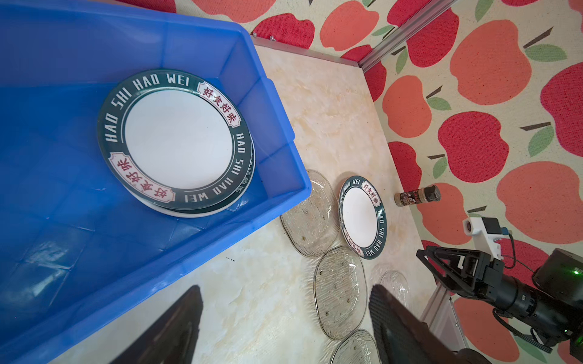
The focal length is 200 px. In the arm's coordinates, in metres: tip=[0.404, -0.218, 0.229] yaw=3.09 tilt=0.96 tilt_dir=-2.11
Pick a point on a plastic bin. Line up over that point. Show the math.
Plastic bin: at (92, 252)
Going straight down, the gripper lands at: (190, 271)
Gap right in the picture: about -0.099 m
Gap up in the picture: about 0.022 m
Picture right, in the arm's axes = (cos(yaw), sin(yaw)) = (cos(3.09), sin(3.09)) = (-0.999, 0.052)
Picture up, in the arm's axes = (-sin(yaw), cos(yaw)) = (-0.052, -0.999)
Move = gap right * picture right + gap up * picture up = -0.099 * (-0.999, 0.052) + 0.022 * (-0.052, -0.999) = (0.098, -0.027) m
Goal = tip + move = (0.404, -0.218) + (0.098, -0.027) = (0.502, -0.245) m
Distance to move = sqrt(0.098^2 + (-0.027)^2) = 0.102 m
Lined up before moving (within 0.02 m)? 0.102 >= 0.02, so no
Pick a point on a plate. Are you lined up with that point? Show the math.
Plate: at (175, 137)
Going straight down, the gripper lands at: (190, 271)
Gap right in the picture: about -0.046 m
Gap up in the picture: about 0.157 m
Picture right, in the arm's axes = (cos(yaw), sin(yaw)) = (cos(3.09), sin(3.09)) = (-0.999, 0.052)
Picture up, in the arm's axes = (-sin(yaw), cos(yaw)) = (-0.052, -0.999)
Move = gap right * picture right + gap up * picture up = -0.046 * (-0.999, 0.052) + 0.157 * (-0.052, -0.999) = (0.038, -0.159) m
Goal = tip + move = (0.404, -0.218) + (0.038, -0.159) = (0.442, -0.377) m
Distance to move = sqrt(0.038^2 + (-0.159)^2) = 0.163 m
Lined up (within 0.02 m)? 0.163 >= 0.02, so no
